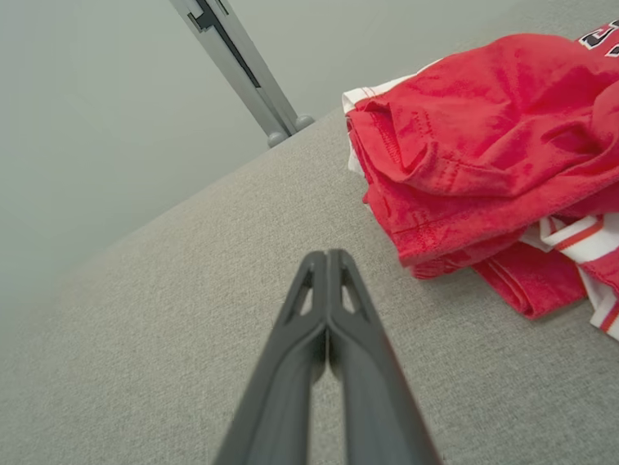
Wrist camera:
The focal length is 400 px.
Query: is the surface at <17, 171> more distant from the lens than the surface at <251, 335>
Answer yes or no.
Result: Yes
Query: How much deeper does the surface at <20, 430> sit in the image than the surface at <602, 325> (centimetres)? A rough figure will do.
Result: 17 centimetres
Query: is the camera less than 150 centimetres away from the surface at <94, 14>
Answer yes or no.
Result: Yes
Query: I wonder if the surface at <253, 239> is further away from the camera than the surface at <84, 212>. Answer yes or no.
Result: No
